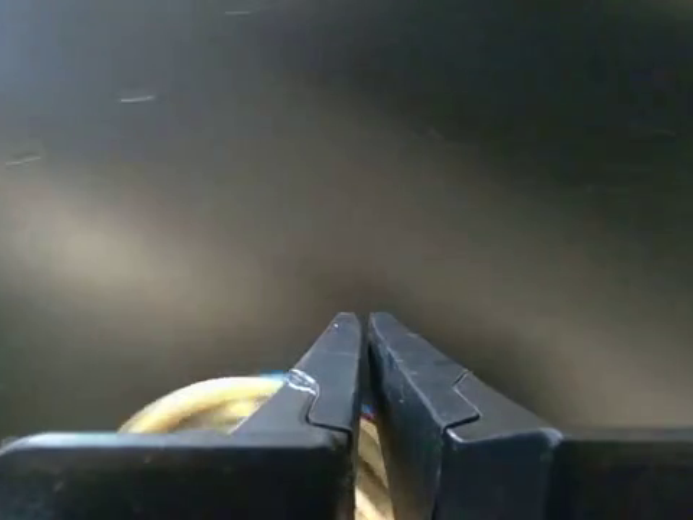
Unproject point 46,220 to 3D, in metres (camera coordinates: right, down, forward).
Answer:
(-0.107, -0.014, 0.162)

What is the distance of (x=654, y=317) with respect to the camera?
0.153m

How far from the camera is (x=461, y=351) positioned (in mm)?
153

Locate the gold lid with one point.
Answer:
(205, 412)

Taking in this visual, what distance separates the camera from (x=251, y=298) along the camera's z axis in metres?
0.157

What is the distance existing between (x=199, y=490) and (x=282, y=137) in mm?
144

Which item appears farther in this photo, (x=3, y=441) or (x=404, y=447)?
(x=3, y=441)

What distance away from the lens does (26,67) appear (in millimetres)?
170

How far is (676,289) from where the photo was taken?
0.154m

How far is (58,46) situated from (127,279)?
93 mm

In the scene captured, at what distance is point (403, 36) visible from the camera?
6.53 inches

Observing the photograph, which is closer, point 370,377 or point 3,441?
point 370,377

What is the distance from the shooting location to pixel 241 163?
0.163m

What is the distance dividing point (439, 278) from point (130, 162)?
11.6cm

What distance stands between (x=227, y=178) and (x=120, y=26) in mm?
73

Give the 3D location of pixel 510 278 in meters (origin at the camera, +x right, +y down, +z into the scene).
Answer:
(0.054, 0.006, 0.156)

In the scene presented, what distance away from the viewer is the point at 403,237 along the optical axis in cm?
15.8

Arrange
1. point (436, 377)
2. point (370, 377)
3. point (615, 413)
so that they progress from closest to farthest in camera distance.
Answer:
1. point (436, 377)
2. point (370, 377)
3. point (615, 413)
